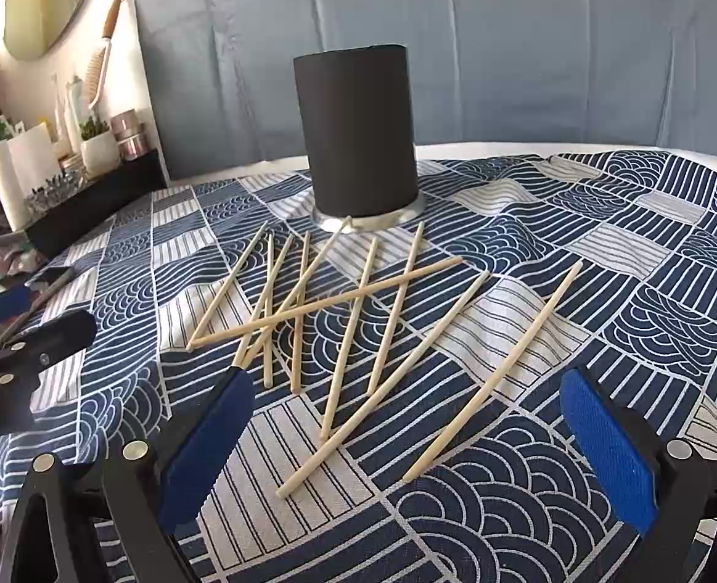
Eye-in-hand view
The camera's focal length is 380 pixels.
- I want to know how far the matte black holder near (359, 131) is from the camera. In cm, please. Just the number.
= 30.2
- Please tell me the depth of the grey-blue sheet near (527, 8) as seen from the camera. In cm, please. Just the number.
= 39.3
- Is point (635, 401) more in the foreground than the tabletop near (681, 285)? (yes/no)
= yes
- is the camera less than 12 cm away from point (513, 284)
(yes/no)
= no
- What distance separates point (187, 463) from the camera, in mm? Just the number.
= 74
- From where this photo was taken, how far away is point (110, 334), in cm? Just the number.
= 26.2
